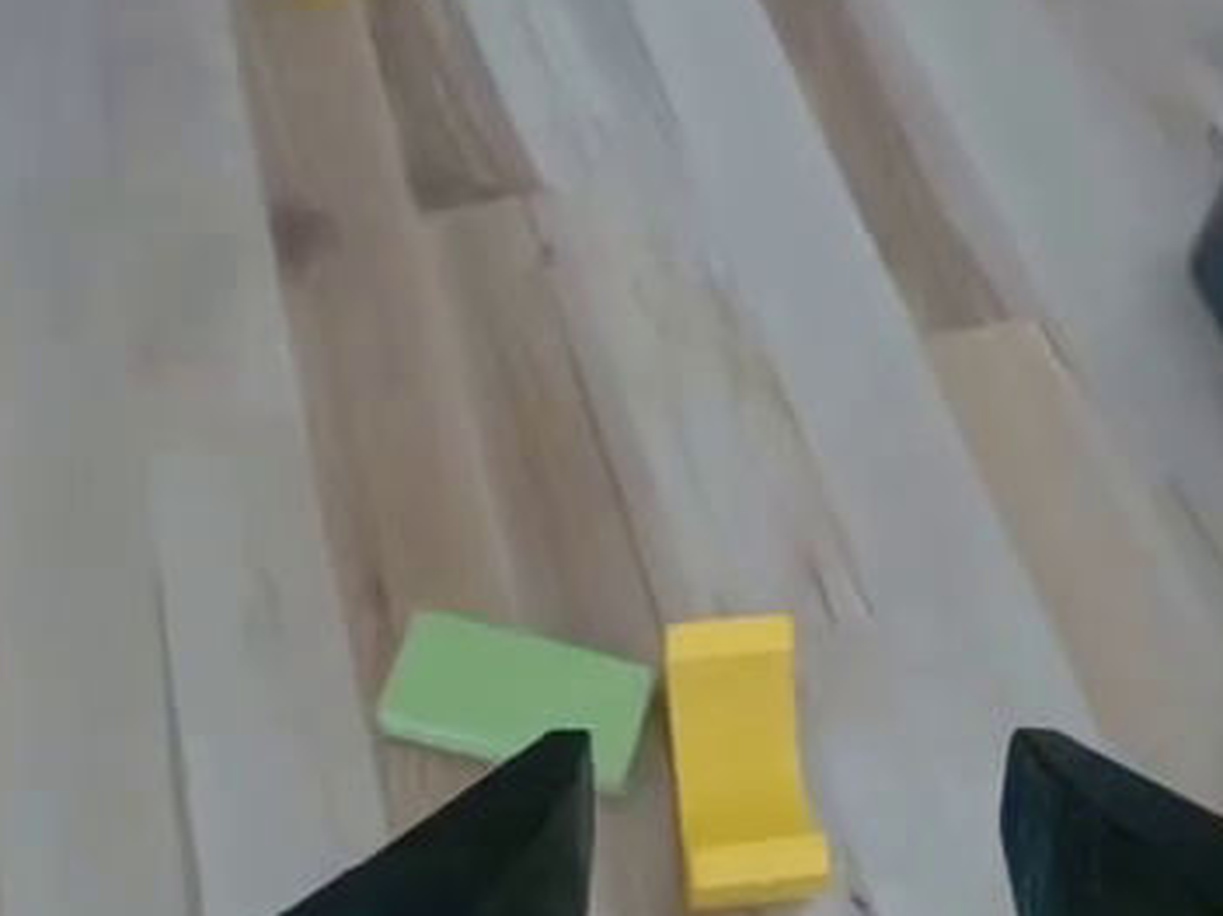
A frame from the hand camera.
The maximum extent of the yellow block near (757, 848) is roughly 6.3 centimetres.
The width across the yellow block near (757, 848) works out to 2.7 centimetres.
